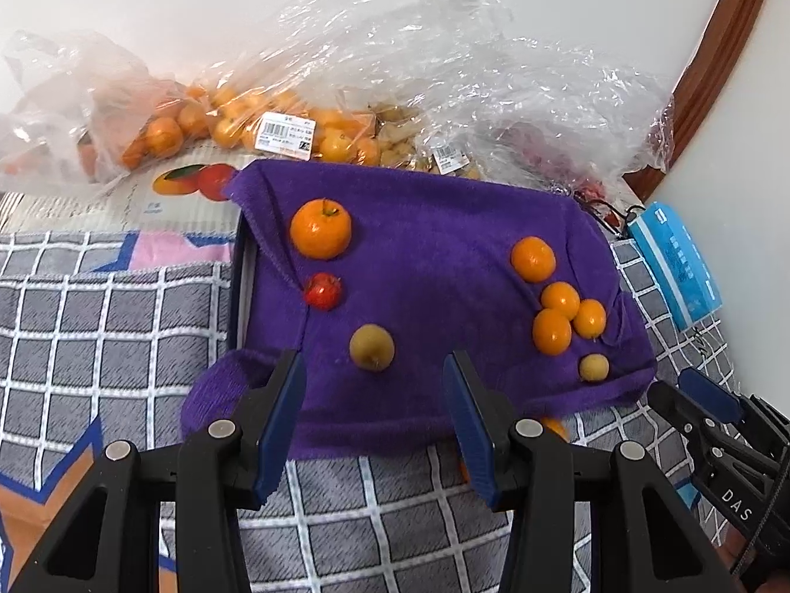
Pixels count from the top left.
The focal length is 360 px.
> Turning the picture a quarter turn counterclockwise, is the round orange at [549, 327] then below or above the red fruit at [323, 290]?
Above.
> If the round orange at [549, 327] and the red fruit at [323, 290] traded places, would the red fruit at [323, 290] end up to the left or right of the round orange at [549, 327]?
Right.
